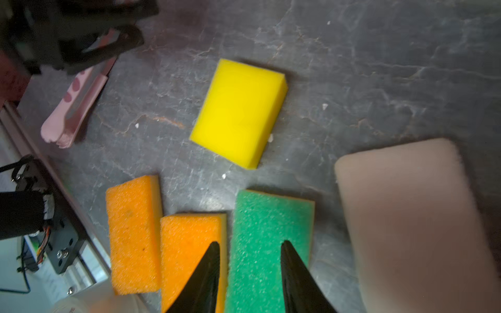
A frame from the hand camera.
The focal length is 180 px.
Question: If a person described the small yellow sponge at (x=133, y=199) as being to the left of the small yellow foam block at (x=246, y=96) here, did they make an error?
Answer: No.

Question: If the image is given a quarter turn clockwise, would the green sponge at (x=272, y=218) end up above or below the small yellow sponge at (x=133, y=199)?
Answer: Below.

